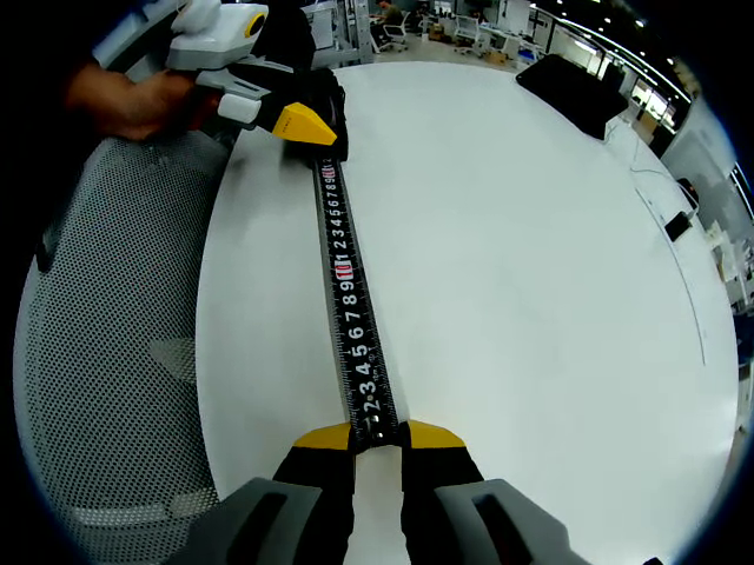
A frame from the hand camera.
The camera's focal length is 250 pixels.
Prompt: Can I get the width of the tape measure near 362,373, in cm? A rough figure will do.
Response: 2 cm

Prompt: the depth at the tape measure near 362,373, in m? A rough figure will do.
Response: 0.12 m

